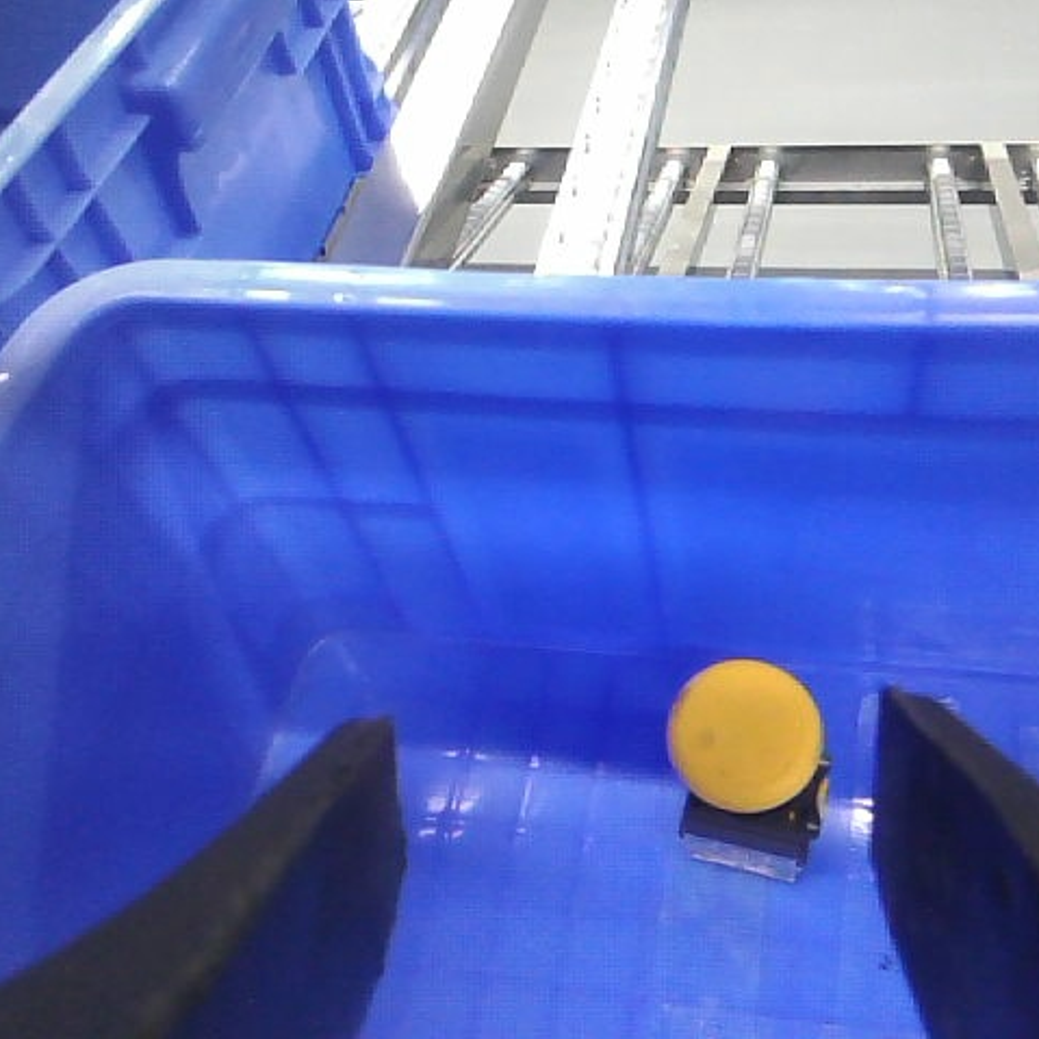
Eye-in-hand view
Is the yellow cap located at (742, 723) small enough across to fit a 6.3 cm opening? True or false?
true
